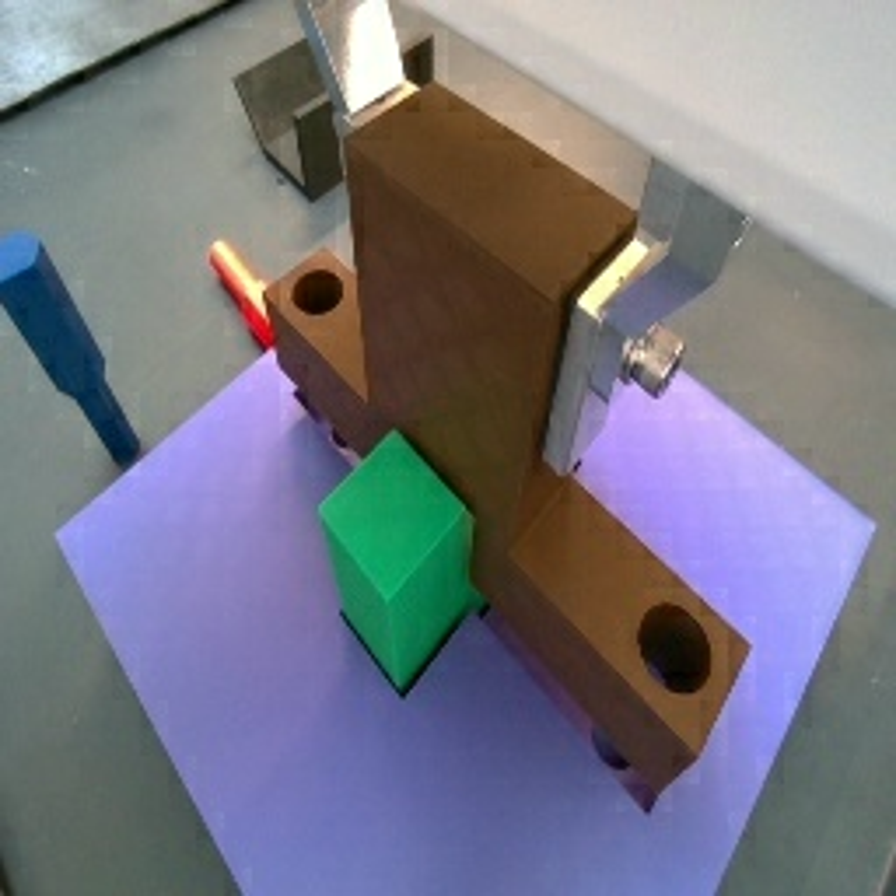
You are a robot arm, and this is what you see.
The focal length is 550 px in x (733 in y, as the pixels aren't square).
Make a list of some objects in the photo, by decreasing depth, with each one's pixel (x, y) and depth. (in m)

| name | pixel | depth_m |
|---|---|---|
| dark metal channel bracket | [285, 99] | 0.410 |
| red cylinder | [236, 274] | 0.331 |
| blue peg | [33, 292] | 0.217 |
| purple square board | [208, 572] | 0.206 |
| green block | [400, 540] | 0.152 |

